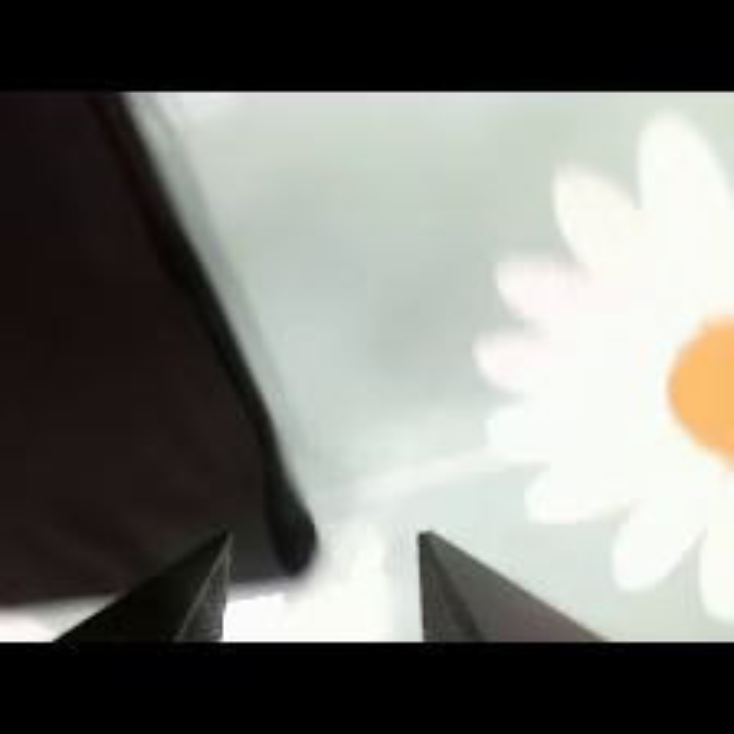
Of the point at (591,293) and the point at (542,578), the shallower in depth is the point at (591,293).
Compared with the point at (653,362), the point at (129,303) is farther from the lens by 54mm.
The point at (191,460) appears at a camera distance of 246mm.
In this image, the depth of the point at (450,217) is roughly 182mm.
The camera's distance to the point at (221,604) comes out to 182mm.
